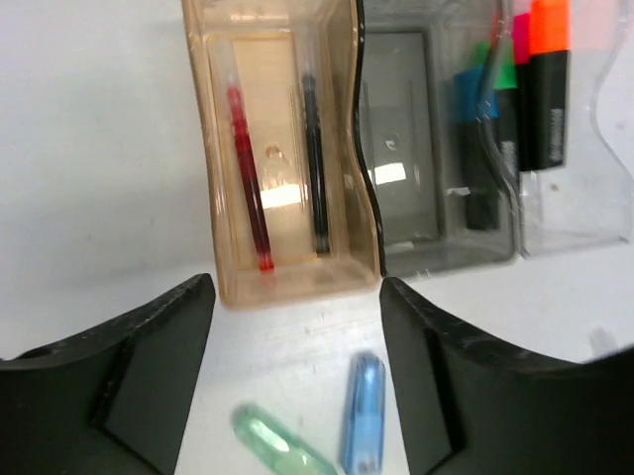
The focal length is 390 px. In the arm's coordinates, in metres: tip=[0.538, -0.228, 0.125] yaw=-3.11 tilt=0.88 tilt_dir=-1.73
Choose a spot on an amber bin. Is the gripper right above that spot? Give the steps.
Amber bin: pixel (286, 282)
Going straight down, the gripper lands at: (268, 264)
Error right in the picture ~ 0.007 m
Error up in the picture ~ -0.007 m
Picture right, in the arm's axes = (cos(yaw), sin(yaw)) = (cos(-3.11), sin(-3.11)) = (-1.000, -0.032)
Picture up, in the arm's axes = (-sin(yaw), cos(yaw)) = (0.032, -1.000)
Move = error right * picture right + error up * picture up = 0.007 * (-1.000, -0.032) + (-0.007) * (0.032, -1.000) = (-0.007, 0.007) m
Target = tip + move = (0.538, -0.228) + (-0.007, 0.007) = (0.531, -0.221) m
Distance to move = sqrt((-0.007)**2 + 0.007**2) = 0.010 m
Lined up (within 0.02 m)? 0.010 < 0.02, so yes
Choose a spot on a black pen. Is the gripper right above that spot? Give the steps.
Black pen: pixel (315, 169)
Going straight down, the gripper lands at: (268, 264)
Error right in the picture ~ 0.029 m
Error up in the picture ~ 0.059 m
Picture right, in the arm's axes = (cos(yaw), sin(yaw)) = (cos(-3.11), sin(-3.11)) = (-1.000, -0.032)
Picture up, in the arm's axes = (-sin(yaw), cos(yaw)) = (0.032, -1.000)
Move = error right * picture right + error up * picture up = 0.029 * (-1.000, -0.032) + 0.059 * (0.032, -1.000) = (-0.027, -0.060) m
Target = tip + move = (0.538, -0.228) + (-0.027, -0.060) = (0.511, -0.288) m
Distance to move = sqrt((-0.027)**2 + (-0.060)**2) = 0.066 m
Lined up (within 0.02 m)? 0.066 >= 0.02, so no
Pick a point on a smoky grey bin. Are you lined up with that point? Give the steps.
Smoky grey bin: pixel (396, 148)
Going straight down, the gripper lands at: (268, 264)
Error right in the picture ~ 0.087 m
Error up in the picture ~ 0.076 m
Picture right, in the arm's axes = (cos(yaw), sin(yaw)) = (cos(-3.11), sin(-3.11)) = (-1.000, -0.032)
Picture up, in the arm's axes = (-sin(yaw), cos(yaw)) = (0.032, -1.000)
Move = error right * picture right + error up * picture up = 0.087 * (-1.000, -0.032) + 0.076 * (0.032, -1.000) = (-0.085, -0.079) m
Target = tip + move = (0.538, -0.228) + (-0.085, -0.079) = (0.453, -0.307) m
Distance to move = sqrt((-0.085)**2 + (-0.079)**2) = 0.116 m
Lined up (within 0.02 m)? 0.116 >= 0.02, so no
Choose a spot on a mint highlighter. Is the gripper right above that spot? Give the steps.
Mint highlighter: pixel (277, 445)
Going straight down, the gripper lands at: (268, 264)
Error right in the picture ~ 0.007 m
Error up in the picture ~ -0.122 m
Picture right, in the arm's axes = (cos(yaw), sin(yaw)) = (cos(-3.11), sin(-3.11)) = (-1.000, -0.032)
Picture up, in the arm's axes = (-sin(yaw), cos(yaw)) = (0.032, -1.000)
Move = error right * picture right + error up * picture up = 0.007 * (-1.000, -0.032) + (-0.122) * (0.032, -1.000) = (-0.011, 0.122) m
Target = tip + move = (0.538, -0.228) + (-0.011, 0.122) = (0.527, -0.106) m
Distance to move = sqrt((-0.011)**2 + 0.122**2) = 0.122 m
Lined up (within 0.02 m)? 0.122 >= 0.02, so no
